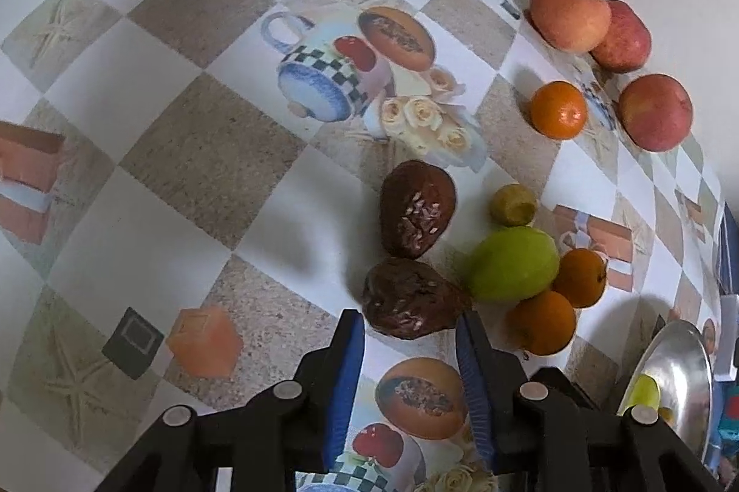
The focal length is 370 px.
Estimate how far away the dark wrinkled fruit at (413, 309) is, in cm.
15.7
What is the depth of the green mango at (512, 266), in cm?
18.0
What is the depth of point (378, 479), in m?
0.146
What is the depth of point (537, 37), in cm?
28.1
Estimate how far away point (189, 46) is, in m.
0.151
